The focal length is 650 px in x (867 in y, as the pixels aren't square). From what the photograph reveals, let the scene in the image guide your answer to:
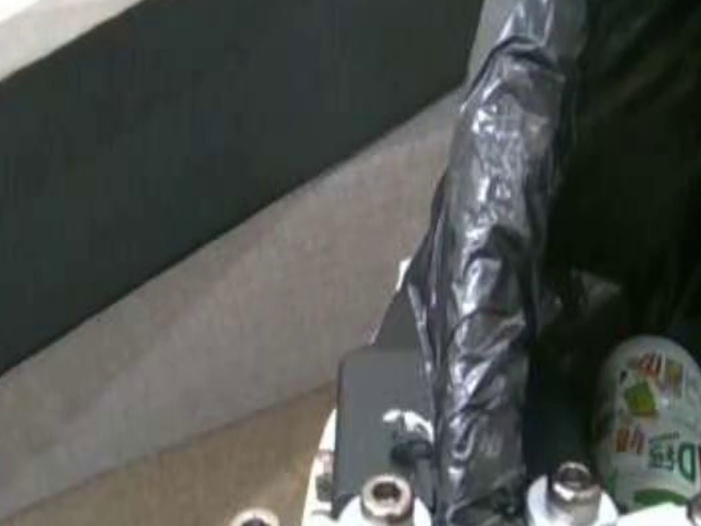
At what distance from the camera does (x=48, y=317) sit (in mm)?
337

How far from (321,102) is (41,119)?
0.147 meters

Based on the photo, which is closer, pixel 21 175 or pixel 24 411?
pixel 21 175

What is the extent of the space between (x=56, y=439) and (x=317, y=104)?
234 millimetres

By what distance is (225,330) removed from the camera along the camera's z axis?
0.421m

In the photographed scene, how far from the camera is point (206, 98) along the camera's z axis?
32.5cm

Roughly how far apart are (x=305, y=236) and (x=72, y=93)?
16.4cm

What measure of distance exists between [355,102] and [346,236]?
7.2cm

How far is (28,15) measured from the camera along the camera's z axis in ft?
0.825

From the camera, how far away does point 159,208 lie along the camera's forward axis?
0.343 m

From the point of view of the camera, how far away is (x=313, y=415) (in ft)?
1.531

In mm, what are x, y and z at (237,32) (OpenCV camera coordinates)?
(-54, -82, 316)

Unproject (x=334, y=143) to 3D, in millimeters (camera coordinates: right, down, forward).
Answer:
(-9, -52, 388)

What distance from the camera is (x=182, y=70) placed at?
310mm

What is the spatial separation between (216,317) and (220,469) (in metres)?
0.090

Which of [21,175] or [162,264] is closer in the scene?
[21,175]

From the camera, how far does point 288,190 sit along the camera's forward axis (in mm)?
388

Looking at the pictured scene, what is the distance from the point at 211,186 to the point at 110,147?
61 millimetres

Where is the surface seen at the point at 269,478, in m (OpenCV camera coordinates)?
(-0.055, 0.111, 0.435)

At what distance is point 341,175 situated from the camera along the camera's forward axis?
15.82 inches
